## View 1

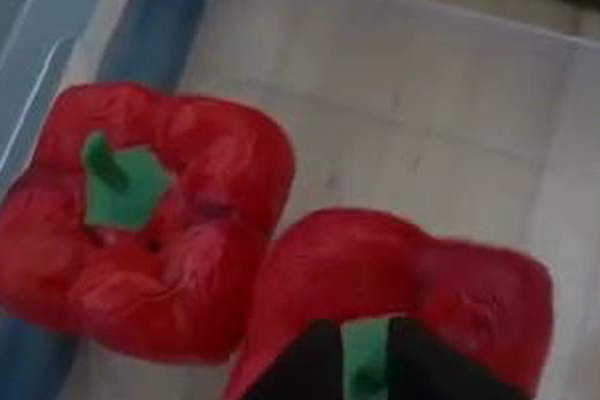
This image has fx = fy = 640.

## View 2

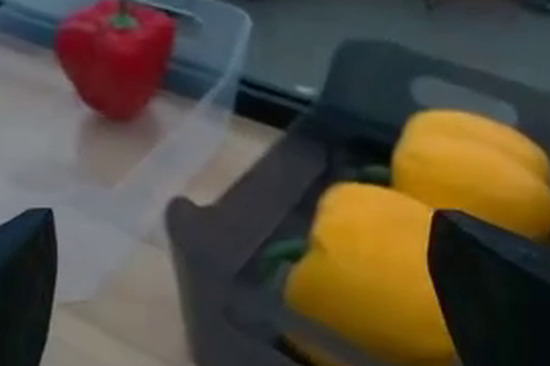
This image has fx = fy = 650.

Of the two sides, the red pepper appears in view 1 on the left.
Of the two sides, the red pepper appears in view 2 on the left.
